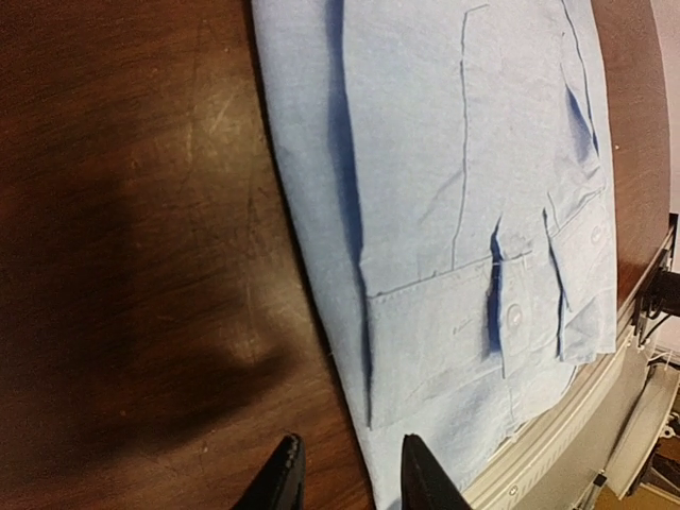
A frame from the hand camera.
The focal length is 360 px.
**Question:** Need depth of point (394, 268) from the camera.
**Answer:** Approx. 111 millimetres.

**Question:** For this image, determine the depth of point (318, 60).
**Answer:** Approx. 88 millimetres.

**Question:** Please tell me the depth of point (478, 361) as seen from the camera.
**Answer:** Approx. 150 millimetres.

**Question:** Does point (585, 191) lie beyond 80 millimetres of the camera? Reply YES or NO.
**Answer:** YES.

